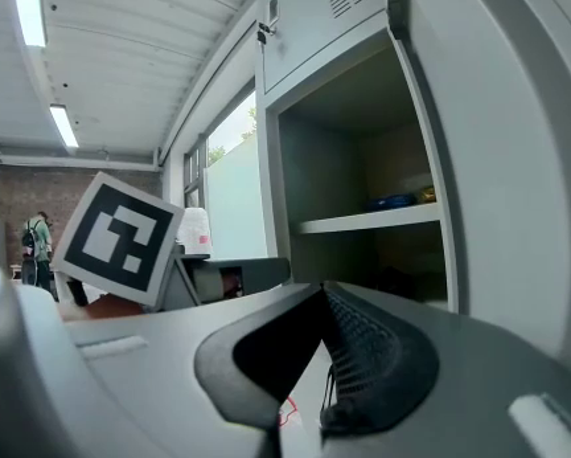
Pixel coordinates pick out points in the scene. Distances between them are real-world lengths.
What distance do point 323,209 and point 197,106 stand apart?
2385 mm

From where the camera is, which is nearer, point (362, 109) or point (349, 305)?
point (349, 305)

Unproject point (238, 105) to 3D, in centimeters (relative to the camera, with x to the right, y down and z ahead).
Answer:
(-56.9, -133.7, 194.9)

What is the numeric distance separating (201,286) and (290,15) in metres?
0.436

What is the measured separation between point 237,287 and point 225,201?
7.394 ft

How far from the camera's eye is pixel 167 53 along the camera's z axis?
55.52 inches

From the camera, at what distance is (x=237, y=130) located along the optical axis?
203.1 centimetres

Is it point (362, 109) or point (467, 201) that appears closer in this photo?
point (467, 201)

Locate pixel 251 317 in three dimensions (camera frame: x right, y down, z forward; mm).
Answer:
(-14, 35, 81)

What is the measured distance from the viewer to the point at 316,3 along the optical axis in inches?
7.47

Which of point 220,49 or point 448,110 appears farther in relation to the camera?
point 220,49

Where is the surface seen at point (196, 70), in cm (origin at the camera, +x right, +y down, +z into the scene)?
(-107.9, -167.5, 174.1)

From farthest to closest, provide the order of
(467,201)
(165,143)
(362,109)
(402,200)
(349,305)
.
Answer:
(165,143)
(402,200)
(362,109)
(467,201)
(349,305)

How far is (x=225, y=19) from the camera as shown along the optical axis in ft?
3.686

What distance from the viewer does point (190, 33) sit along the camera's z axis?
1.230 metres

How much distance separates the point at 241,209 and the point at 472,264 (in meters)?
2.008

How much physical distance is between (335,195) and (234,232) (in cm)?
185.7

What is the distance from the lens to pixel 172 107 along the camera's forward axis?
2.389m

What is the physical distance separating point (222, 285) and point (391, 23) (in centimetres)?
29.0

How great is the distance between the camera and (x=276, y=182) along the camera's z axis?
0.326 m

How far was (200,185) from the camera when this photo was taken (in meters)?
2.857

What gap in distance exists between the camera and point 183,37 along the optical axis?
4.127 ft

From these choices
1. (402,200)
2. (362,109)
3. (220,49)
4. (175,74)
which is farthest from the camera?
(175,74)
